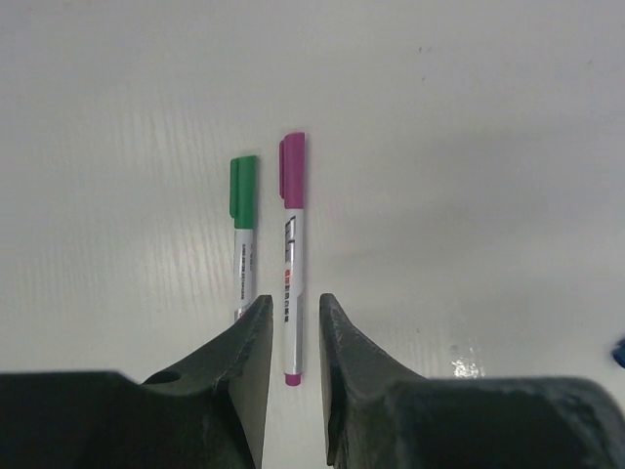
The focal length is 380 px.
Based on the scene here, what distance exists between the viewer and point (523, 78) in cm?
21.4

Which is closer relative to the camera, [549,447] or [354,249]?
[549,447]

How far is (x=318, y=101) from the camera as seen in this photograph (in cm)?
21.6

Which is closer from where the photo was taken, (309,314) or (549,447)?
(549,447)

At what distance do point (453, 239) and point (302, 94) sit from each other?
4.72 inches

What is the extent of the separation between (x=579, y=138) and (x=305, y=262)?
173mm

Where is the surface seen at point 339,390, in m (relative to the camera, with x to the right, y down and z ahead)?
(0.004, 0.030, 0.075)

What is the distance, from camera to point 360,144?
216 millimetres

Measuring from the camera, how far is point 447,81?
21.5 centimetres

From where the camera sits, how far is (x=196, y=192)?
0.714 feet

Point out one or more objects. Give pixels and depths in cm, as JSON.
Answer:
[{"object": "green-capped pen", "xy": [244, 234], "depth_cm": 21.0}, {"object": "purple-capped pen", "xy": [291, 244], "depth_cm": 21.2}]

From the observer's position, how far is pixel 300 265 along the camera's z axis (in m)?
0.215

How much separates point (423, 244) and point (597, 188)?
0.105 m

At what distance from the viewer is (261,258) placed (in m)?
0.219

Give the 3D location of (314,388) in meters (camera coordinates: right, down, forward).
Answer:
(-0.001, 0.088, 0.221)

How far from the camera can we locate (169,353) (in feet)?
0.725

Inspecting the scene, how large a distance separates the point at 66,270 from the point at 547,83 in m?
0.297
